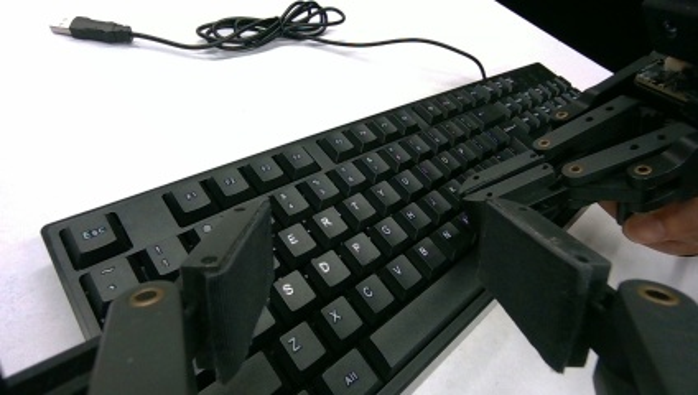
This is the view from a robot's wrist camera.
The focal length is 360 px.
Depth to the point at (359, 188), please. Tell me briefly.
Roughly 19.0cm.
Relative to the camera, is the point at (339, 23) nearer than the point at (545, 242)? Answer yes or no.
no
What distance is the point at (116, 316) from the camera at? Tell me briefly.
Depth: 6.0cm.
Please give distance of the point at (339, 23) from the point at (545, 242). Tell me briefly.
Roughly 30.6cm in a straight line.
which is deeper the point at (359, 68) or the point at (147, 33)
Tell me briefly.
The point at (359, 68).
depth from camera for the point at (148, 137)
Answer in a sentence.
That's 19.8cm.
